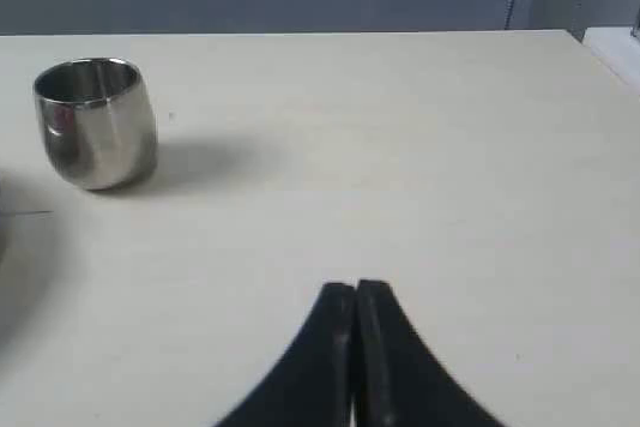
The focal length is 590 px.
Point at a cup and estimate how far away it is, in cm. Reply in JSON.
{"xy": [95, 125], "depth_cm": 38.3}
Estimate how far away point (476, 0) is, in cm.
98.9
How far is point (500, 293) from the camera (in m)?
0.360
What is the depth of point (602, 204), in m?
0.435
